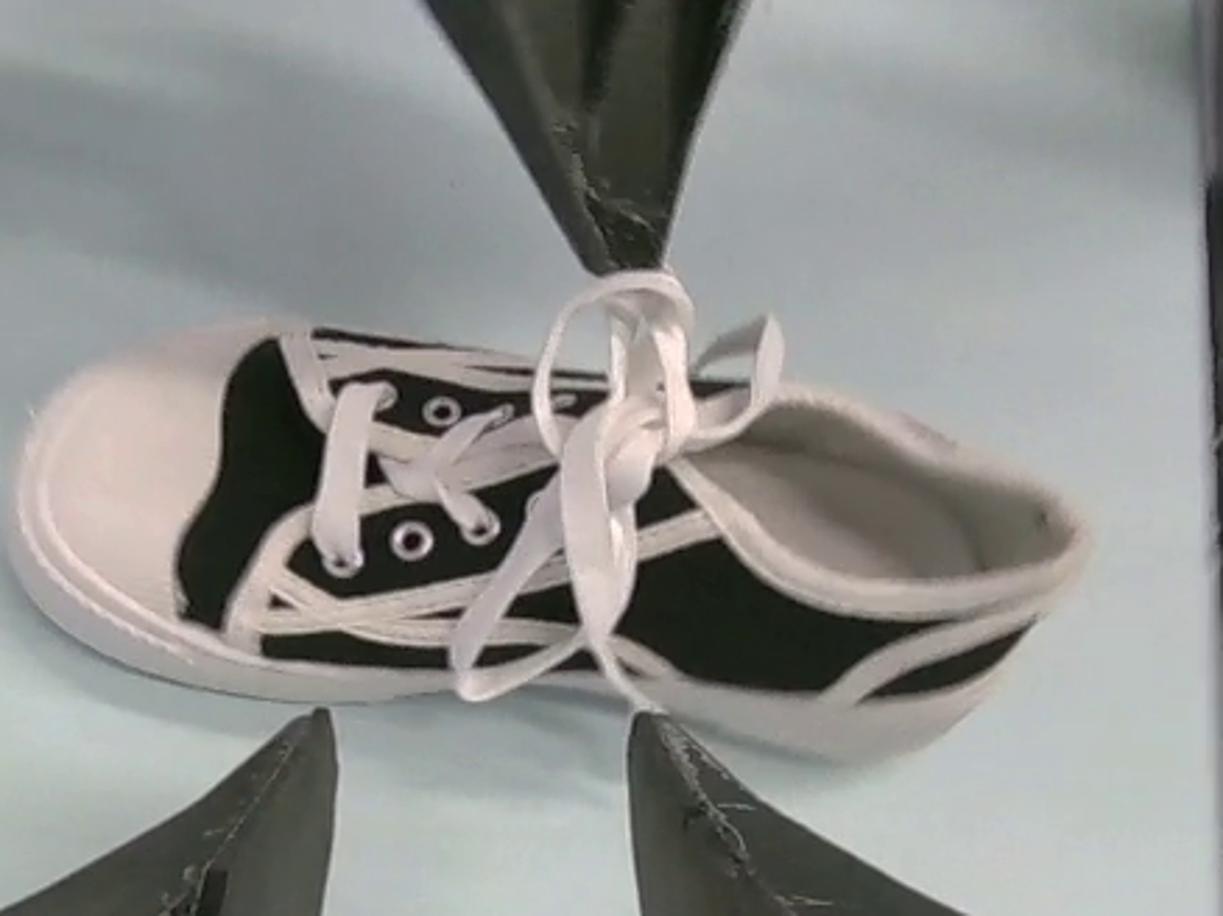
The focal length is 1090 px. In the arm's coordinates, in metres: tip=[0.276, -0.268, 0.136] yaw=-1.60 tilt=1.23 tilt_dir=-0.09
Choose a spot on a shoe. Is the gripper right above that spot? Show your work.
Shoe: pixel (275, 512)
Where the gripper would land: (406, 865)
Error right in the picture ≈ -0.034 m
Error up in the picture ≈ 0.072 m
Picture right, in the arm's axes = (cos(yaw), sin(yaw)) = (cos(-1.60), sin(-1.60)) = (-0.029, -1.000)
Picture up, in the arm's axes = (-sin(yaw), cos(yaw)) = (1.000, -0.029)
Move = error right × picture right + error up × picture up = -0.034 × (-0.029, -1.000) + 0.072 × (1.000, -0.029) = (0.073, 0.032) m
New position = tip + move = (0.276, -0.268) + (0.073, 0.032) = (0.349, -0.236) m
Length of the move = √(0.073² + 0.032²) = 0.080 m
Lined up (within 0.02 m)? 0.080 ≥ 0.02, so no
